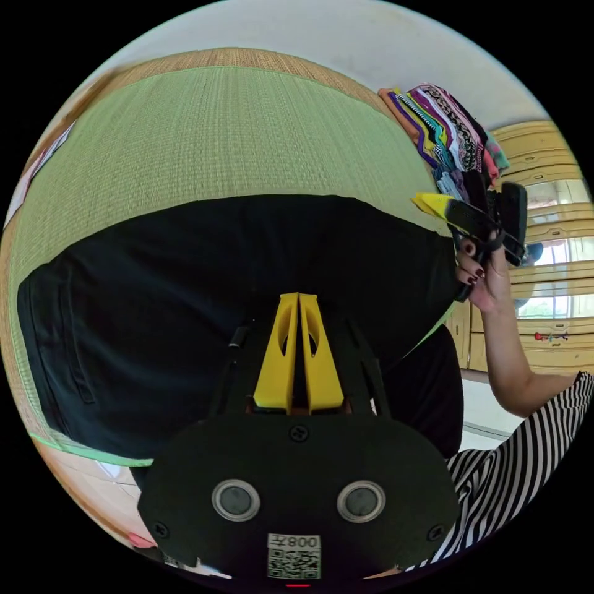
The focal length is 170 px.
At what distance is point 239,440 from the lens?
0.142 ft

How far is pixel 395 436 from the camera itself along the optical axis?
0.140ft

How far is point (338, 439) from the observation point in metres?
0.044

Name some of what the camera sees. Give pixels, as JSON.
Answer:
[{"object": "black pants", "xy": [185, 297]}, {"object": "yellow cabinets", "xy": [544, 161]}, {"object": "green woven mat", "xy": [216, 130]}]

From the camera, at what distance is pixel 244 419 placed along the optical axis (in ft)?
0.162

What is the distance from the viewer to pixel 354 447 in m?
0.042

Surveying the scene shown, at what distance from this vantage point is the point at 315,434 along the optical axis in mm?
46

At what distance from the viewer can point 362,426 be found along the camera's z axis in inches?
1.86

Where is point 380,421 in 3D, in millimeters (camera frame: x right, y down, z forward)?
(27, 41, 48)

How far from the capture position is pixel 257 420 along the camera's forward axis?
1.95 inches

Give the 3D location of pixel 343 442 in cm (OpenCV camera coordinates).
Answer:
(1.4, 4.4, 4.3)
